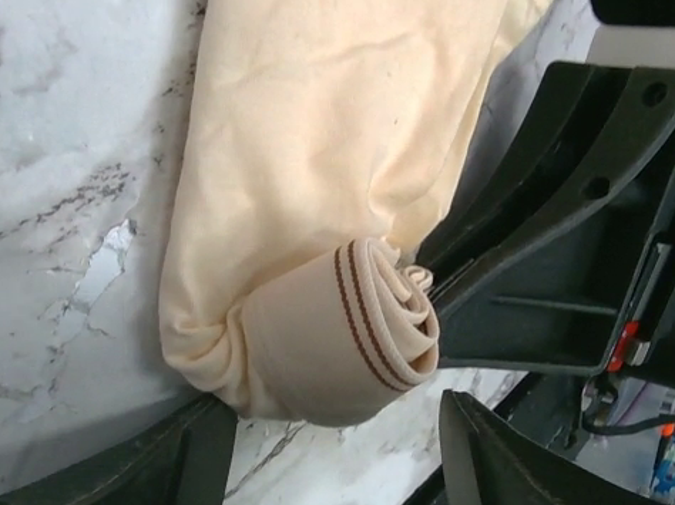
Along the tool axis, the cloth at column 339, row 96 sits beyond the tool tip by 54 mm.
